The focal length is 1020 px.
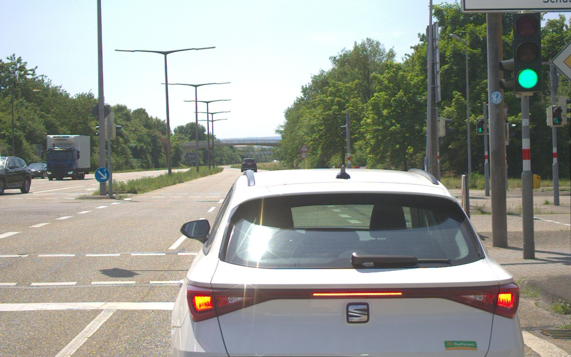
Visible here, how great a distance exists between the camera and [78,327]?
924 cm

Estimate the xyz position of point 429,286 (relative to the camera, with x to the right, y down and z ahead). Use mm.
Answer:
(622, 468, 4326)

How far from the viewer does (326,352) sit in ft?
13.8

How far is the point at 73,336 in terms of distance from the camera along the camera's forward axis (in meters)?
8.70

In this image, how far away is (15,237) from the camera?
19454 mm

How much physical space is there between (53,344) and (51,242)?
10.4 metres

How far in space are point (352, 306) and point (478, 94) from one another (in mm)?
46606

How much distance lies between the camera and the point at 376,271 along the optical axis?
170 inches

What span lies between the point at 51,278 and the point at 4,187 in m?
32.4

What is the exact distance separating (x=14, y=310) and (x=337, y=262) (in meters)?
6.67

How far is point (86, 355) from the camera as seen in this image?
7.91m

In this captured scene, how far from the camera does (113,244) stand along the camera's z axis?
17948 mm

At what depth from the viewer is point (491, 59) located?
59.6 m

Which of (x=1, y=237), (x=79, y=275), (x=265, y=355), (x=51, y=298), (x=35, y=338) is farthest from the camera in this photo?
(x=1, y=237)

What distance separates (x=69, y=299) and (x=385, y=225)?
6.92 metres

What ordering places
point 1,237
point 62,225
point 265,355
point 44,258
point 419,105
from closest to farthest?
point 265,355 → point 44,258 → point 1,237 → point 62,225 → point 419,105

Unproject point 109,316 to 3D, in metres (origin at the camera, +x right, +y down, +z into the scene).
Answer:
(-1.68, 1.35, 9.84)

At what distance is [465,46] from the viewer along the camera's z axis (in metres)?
60.2

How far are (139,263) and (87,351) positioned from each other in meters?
6.72

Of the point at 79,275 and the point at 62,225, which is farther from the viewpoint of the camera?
the point at 62,225

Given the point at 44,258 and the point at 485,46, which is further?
the point at 485,46

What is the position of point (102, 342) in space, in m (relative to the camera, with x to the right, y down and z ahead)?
(-1.50, 1.38, 8.45)

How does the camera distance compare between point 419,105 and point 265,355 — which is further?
point 419,105
